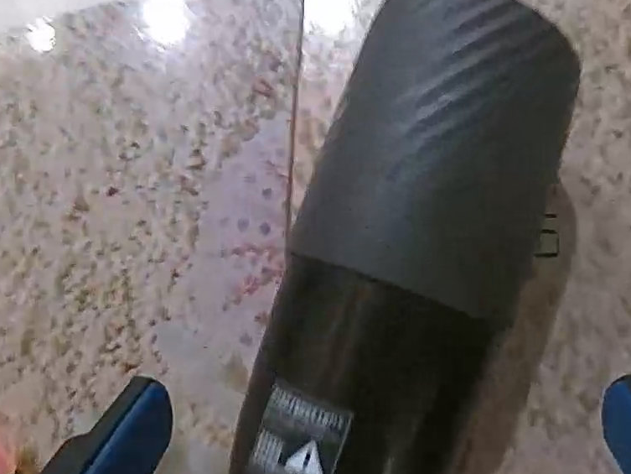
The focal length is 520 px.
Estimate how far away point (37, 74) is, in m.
0.217
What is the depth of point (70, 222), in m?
0.196
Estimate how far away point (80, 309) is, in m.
0.187
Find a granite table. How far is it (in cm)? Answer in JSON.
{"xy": [92, 198], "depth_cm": 19.9}
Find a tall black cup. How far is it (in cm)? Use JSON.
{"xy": [411, 265], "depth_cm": 11.6}
